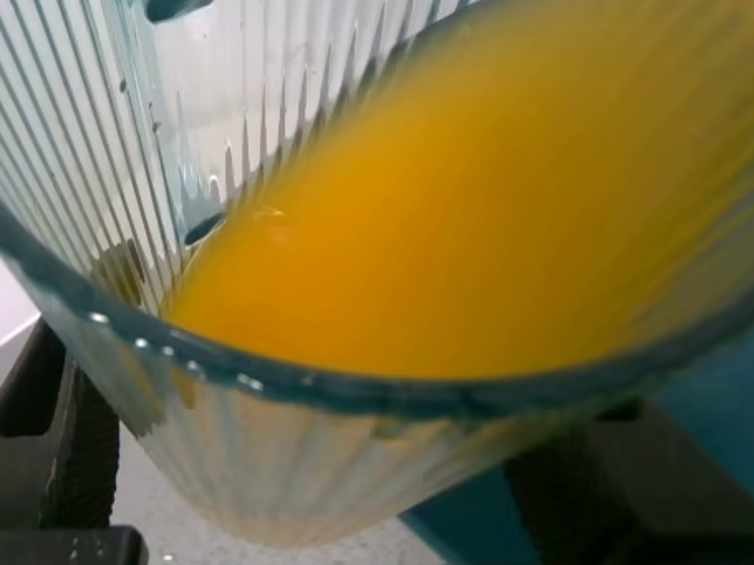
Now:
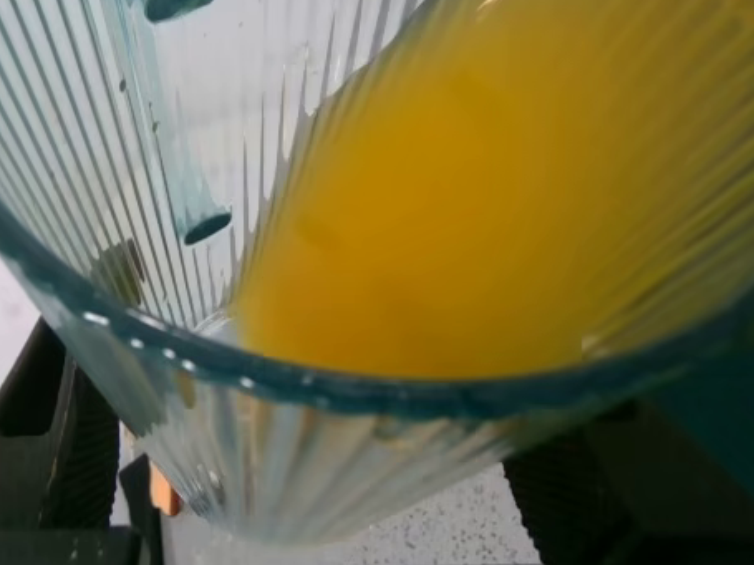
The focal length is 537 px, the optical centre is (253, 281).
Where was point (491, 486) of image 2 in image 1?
hidden
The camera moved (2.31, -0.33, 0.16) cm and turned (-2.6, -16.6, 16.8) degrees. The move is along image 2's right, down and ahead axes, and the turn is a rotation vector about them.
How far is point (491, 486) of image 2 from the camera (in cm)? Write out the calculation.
Same point in image 1: hidden, so can't triangulate
Depth ≈ 28.5 cm
